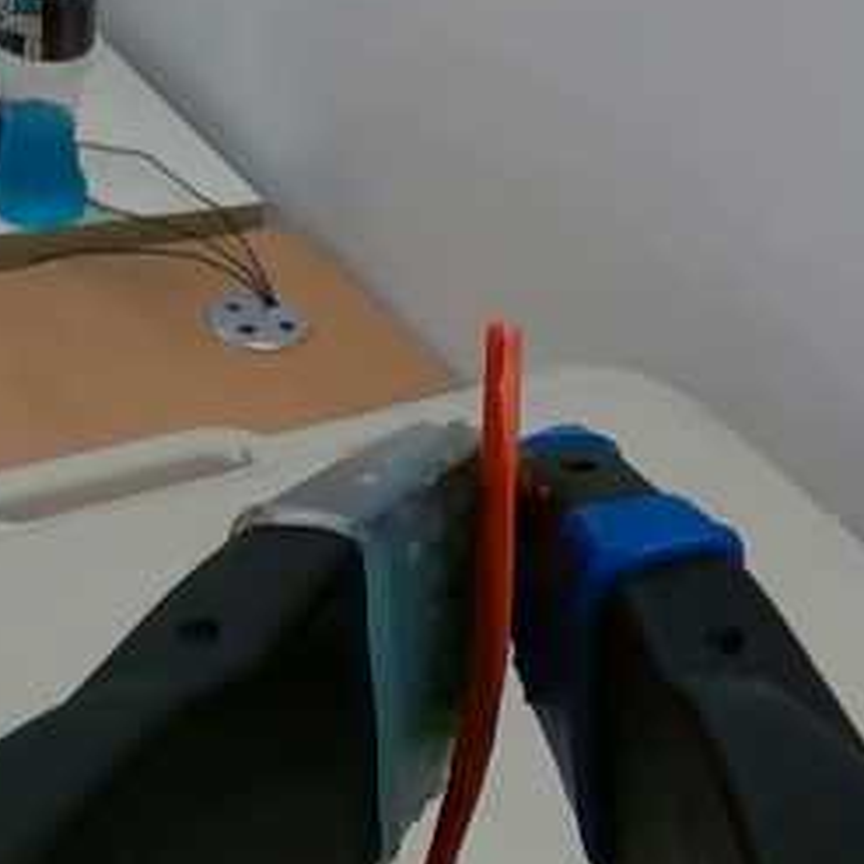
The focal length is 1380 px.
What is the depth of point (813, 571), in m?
0.60
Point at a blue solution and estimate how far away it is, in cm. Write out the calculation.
Position in the image: (36, 180)
Edge pixels: (36, 103), (36, 225)
Size in pixels = 225 − 103 = 122 px
Physical size ≈ 8.9 cm
Distance = focal length × physical size / size in pixels = 1380 × 8.9 / 122 = 100.7 cm
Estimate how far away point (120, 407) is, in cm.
89.3
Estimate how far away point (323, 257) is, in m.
1.10
